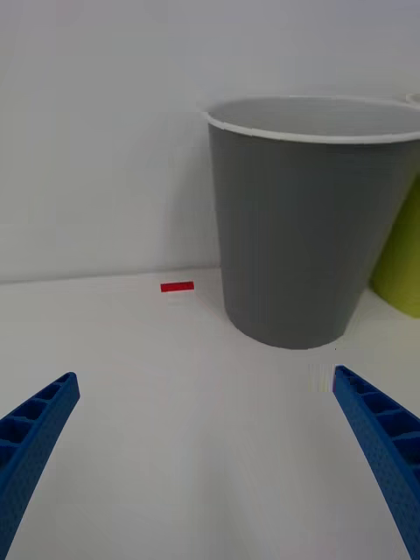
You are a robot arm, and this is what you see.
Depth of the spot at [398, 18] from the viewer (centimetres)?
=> 37.8cm.
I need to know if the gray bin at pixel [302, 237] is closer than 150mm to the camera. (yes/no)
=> No.
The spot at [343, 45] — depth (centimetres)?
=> 38.6cm.
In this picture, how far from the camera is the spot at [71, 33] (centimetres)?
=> 34.6cm.
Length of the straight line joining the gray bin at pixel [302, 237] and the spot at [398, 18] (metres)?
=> 0.300m.
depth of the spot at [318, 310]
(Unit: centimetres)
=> 34.6cm.
